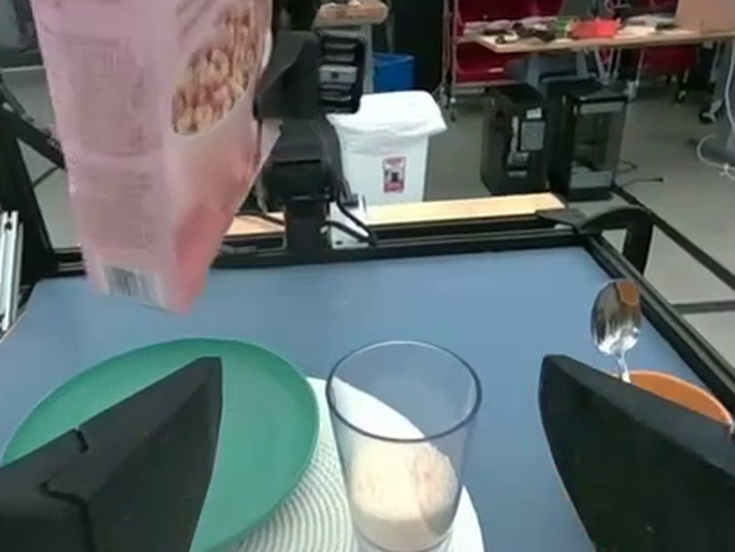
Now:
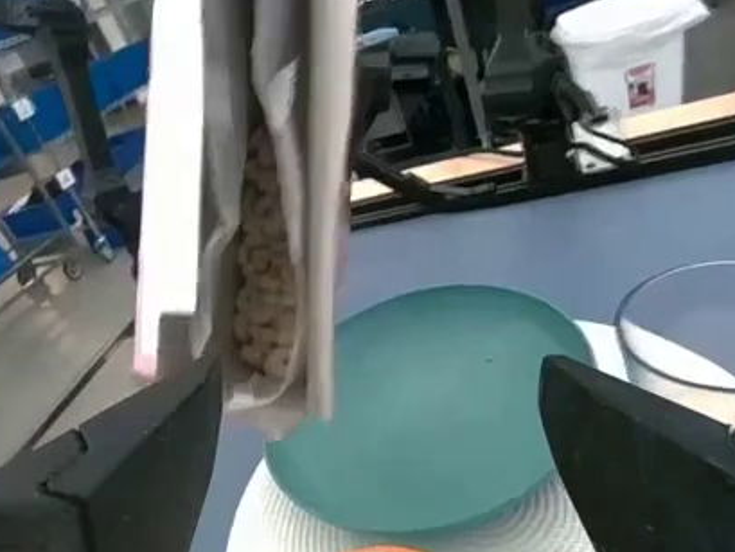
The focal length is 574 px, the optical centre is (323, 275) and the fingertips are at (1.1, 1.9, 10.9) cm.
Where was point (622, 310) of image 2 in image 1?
[335, 369]
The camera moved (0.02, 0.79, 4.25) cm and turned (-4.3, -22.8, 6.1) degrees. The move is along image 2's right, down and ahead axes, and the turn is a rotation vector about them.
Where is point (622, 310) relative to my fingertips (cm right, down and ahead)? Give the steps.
In image 1: (335, 369)
Lens distortion: small, but the point shifts too little to triangulate reliably
Depth ≈ 26.5 cm
Right of the camera ≈ 14.0 cm
Down from the camera ≈ 1.6 cm
Offset = (right, down, depth) - fingertips = (14.0, 1.6, 26.5) - (1.1, 1.9, 10.9) = (12.9, -0.3, 15.6) cm
Between the fingers? no
